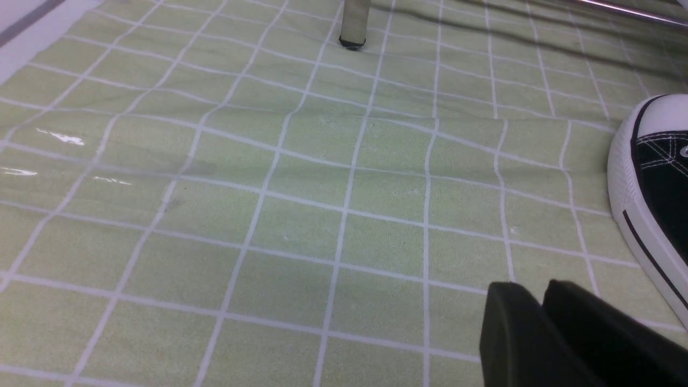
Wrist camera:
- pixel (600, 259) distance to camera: 0.287 meters
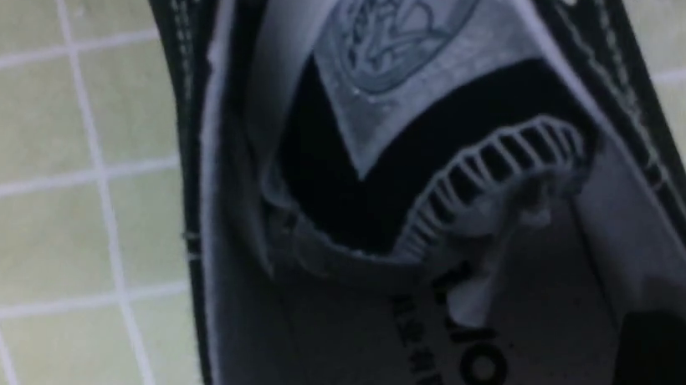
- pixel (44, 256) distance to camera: 0.259 meters
